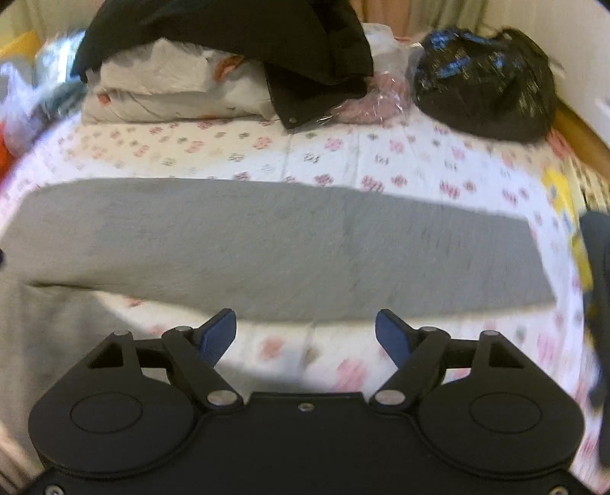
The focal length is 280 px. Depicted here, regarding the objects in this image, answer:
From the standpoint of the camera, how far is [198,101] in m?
0.418

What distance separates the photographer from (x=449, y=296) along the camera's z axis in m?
0.258

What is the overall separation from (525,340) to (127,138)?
27.87 inches

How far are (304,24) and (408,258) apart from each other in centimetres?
41.1

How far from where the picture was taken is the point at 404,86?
0.455 meters

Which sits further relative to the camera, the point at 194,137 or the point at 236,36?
the point at 194,137

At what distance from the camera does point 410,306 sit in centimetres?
25.1

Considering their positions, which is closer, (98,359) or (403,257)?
(98,359)

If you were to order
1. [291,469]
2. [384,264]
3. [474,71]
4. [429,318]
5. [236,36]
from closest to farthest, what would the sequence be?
1. [291,469]
2. [429,318]
3. [384,264]
4. [236,36]
5. [474,71]

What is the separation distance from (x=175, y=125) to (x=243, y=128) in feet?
0.494

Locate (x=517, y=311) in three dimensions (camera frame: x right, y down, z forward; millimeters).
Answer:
(234, 69, 247)

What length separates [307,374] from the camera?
0.716 feet

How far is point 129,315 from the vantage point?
23.8 cm

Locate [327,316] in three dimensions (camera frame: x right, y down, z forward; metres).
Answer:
(0.018, 0.058, 0.246)

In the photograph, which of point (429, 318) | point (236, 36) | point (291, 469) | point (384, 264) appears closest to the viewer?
point (291, 469)

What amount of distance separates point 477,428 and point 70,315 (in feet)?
1.151

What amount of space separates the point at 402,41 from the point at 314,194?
0.858m

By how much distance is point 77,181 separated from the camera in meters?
0.358

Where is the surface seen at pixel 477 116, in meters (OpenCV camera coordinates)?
(0.314, -0.247, 0.412)

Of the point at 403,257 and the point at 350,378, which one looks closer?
the point at 350,378

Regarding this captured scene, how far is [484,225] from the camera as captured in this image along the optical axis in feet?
1.035

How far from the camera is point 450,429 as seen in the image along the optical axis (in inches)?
1.68

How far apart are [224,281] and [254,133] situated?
0.903ft
